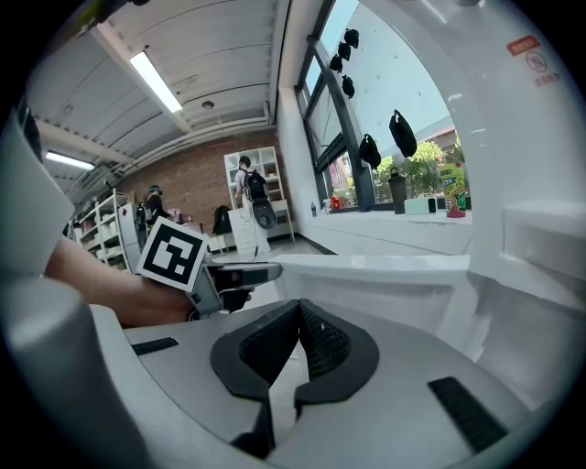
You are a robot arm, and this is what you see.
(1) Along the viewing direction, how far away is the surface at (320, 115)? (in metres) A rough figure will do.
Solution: 1.31 metres
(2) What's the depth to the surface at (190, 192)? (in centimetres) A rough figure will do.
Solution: 248 centimetres
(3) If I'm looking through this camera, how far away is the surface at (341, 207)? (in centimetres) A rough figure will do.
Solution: 155 centimetres
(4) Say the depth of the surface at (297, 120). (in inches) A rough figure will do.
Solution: 69 inches
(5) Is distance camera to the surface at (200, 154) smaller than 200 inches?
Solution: Yes
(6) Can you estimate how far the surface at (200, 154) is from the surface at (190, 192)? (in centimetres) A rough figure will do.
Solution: 88 centimetres
